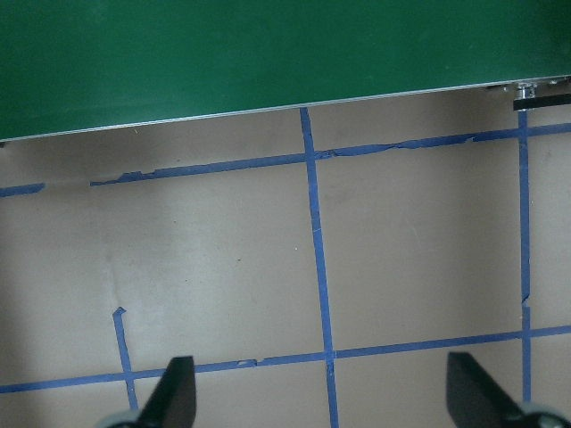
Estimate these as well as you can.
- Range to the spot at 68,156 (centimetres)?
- 46.3 centimetres
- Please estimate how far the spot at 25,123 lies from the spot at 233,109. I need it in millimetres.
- 191 millimetres
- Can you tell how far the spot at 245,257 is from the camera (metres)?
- 0.482 metres
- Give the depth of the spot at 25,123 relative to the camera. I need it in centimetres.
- 37.7 centimetres
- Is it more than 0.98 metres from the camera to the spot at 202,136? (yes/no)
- no
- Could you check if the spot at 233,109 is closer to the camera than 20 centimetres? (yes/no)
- no
